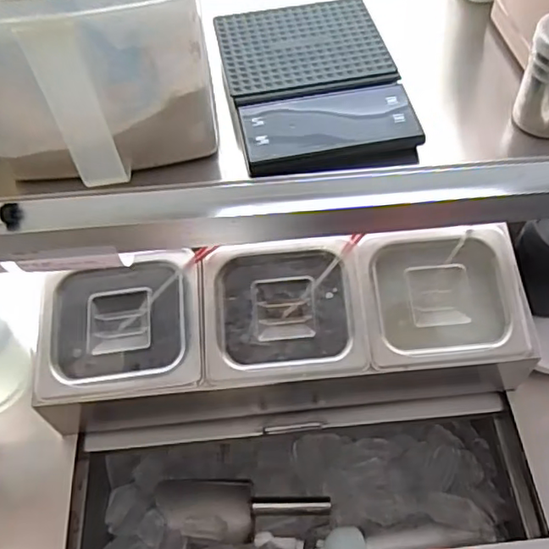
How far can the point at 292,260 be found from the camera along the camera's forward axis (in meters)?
0.668

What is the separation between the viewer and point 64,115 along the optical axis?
0.345 meters

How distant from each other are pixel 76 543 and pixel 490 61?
0.656m

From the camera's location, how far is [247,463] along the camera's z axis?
2.830 feet

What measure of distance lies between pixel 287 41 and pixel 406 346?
1.103ft

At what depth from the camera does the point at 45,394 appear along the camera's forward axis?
0.618m

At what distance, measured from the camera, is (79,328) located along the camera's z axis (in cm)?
64.8

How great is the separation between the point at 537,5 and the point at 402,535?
60.9cm

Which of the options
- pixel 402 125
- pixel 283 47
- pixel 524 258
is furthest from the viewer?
pixel 524 258

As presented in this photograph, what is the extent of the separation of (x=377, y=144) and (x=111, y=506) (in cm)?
63.2

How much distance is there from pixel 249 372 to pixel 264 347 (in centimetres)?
3.5

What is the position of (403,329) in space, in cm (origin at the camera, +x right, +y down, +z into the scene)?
(14.2, 6.1, 63.0)

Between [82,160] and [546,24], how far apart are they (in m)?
0.323

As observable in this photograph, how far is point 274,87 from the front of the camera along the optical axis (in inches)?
17.52

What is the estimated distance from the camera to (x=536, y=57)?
0.401 m

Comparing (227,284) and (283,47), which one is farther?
(227,284)

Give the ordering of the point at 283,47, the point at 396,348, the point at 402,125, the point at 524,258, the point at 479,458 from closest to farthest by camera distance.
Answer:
the point at 402,125
the point at 283,47
the point at 396,348
the point at 524,258
the point at 479,458

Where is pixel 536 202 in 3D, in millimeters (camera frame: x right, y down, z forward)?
(299, -82, 651)

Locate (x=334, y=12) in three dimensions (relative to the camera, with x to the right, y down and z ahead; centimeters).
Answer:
(5.1, -22.3, 49.5)

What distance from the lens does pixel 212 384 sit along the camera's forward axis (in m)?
0.620

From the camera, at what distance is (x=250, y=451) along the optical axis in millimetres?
868

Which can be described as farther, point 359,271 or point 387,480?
point 387,480
